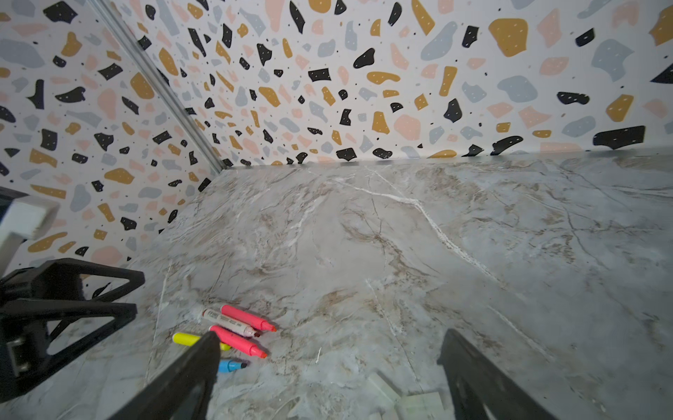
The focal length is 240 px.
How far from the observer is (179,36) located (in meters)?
0.600

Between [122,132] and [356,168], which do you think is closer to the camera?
[356,168]

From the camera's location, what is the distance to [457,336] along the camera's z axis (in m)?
0.086

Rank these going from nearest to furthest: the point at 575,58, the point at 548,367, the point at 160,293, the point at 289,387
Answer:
the point at 548,367, the point at 289,387, the point at 575,58, the point at 160,293

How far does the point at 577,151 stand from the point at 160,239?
96.4 centimetres

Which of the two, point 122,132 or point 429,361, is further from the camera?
point 122,132

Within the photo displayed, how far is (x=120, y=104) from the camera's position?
2.159ft

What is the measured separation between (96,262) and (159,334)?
0.381 metres

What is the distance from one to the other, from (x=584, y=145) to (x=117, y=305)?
693 mm

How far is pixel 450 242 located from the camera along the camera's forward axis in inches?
14.21

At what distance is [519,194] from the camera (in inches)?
14.89

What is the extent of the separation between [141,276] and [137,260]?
0.442 metres

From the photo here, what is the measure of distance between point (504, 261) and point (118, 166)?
0.913 metres

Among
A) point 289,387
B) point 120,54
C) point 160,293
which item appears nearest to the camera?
point 289,387

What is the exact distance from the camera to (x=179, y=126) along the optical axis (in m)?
0.785

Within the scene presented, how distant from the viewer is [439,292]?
1.036 feet

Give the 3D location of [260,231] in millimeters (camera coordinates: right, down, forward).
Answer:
(-161, 51, 536)

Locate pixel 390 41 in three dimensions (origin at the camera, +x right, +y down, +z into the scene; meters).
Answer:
(0.108, -0.284, 0.432)

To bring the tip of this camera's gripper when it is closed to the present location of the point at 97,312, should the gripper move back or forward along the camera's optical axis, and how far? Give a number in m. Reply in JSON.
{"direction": "forward", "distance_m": 0.112}

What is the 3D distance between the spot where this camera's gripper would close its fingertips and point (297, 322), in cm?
28.9

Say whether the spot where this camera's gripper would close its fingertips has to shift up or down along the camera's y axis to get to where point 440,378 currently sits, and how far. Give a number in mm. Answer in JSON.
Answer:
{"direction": "down", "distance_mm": 123}

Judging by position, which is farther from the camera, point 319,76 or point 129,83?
point 129,83

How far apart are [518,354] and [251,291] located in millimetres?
385

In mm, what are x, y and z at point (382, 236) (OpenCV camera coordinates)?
(89, 47, 413)

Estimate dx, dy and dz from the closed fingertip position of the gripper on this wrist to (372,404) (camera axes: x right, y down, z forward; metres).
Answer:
(0.046, 0.152, 0.165)

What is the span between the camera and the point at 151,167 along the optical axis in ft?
2.379

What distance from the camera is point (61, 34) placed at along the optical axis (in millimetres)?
561
